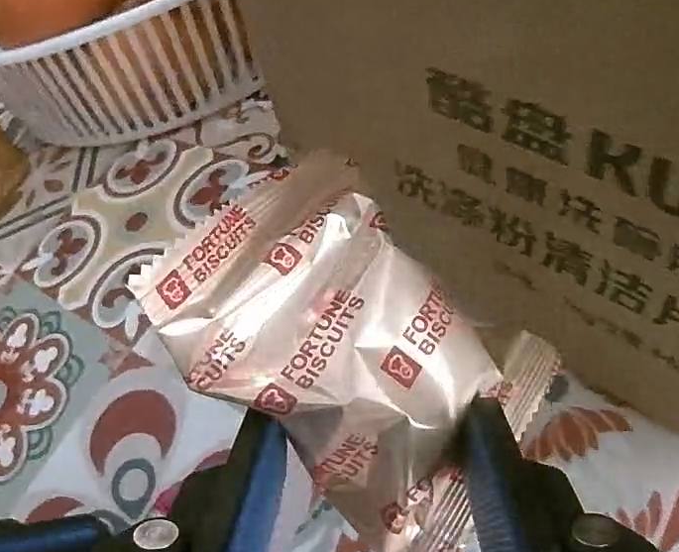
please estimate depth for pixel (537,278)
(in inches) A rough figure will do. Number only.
6

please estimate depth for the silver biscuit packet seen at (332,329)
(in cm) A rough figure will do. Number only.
11

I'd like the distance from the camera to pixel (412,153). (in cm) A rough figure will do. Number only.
15

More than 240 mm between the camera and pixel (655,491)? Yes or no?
No

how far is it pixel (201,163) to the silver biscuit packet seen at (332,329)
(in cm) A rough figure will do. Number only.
19

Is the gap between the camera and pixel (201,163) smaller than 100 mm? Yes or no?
No

